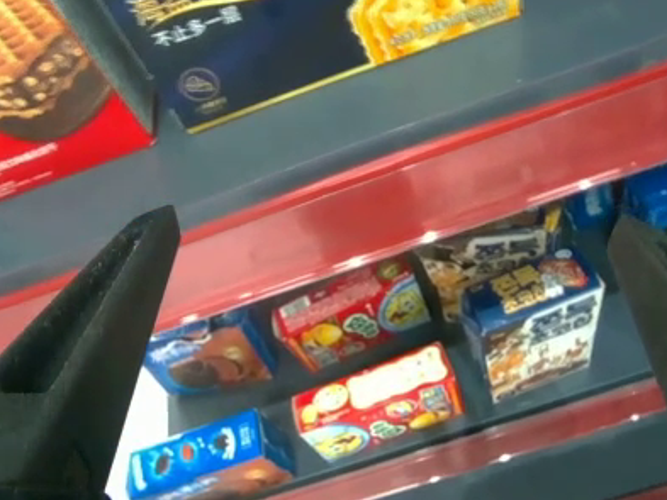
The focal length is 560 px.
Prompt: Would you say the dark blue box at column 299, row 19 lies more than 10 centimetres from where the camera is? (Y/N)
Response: Y

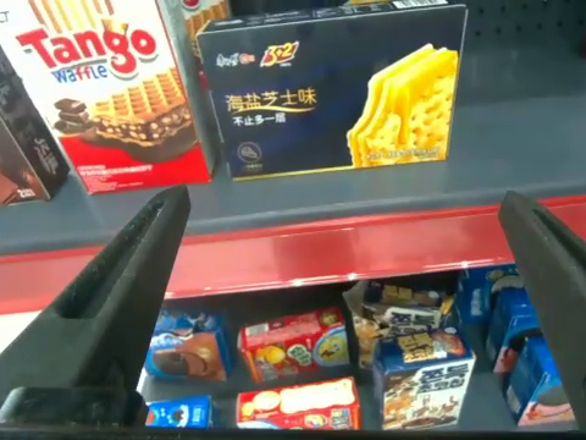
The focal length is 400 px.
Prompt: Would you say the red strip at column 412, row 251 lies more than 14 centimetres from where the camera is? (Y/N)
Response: Y

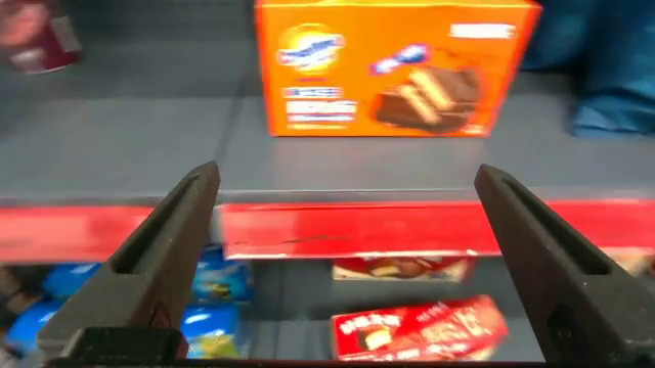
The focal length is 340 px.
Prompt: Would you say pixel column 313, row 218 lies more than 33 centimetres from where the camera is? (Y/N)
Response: N

